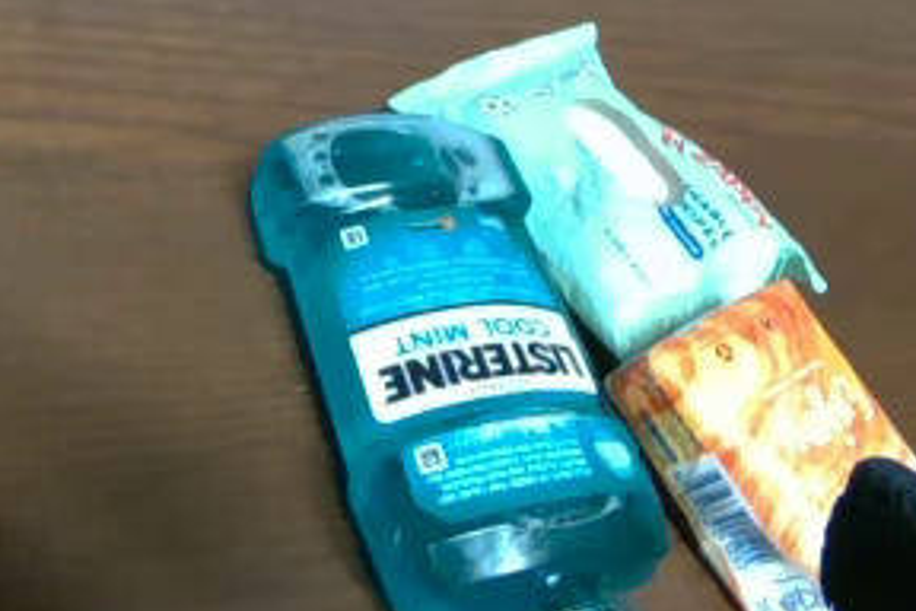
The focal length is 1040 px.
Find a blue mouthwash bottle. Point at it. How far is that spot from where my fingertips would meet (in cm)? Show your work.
Where the fingertips would meet: at (318, 520), depth: about 9.5 cm
Blue mouthwash bottle: at (494, 475), depth: about 21.3 cm
Ahead = object depth - fingertip depth = 21.3 - 9.5 = 11.8 cm
Right of the fingertips: about 3.5 cm
Down from the fingertips: about 3.2 cm
Distance = sqrt(ahead^2 + right^2 + down^2) = sqrt(11.8^2 + 3.5^2 + 3.2^2) = 12.7 cm
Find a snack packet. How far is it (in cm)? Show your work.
Pixel: (755, 418)
Edges: (693, 532), (874, 402)
Size in pixels = sqrt((874 - 693)^2 + (532 - 402)^2) = 223 px
Real size: about 5.2 cm
Depth = focal length * real size / size in pixels = 1040 * 5.2 / 223 = 24.3 cm
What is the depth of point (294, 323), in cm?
27.9
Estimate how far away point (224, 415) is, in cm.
25.4
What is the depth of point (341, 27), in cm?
38.0
